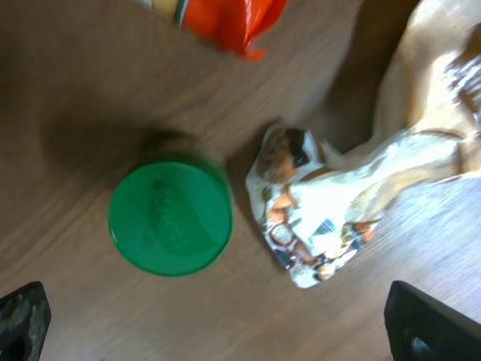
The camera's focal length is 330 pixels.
<question>If your gaze crosses the photo side to side and lands on the green-lidded jar earlier than the packet at (324,192), which edge is it heading toward, left or right?</question>
<answer>right</answer>
<question>In 'from the camera, the green-lidded jar is on the ___ of the packet at (324,192)', which option is correct, left or right?</question>
<answer>left</answer>
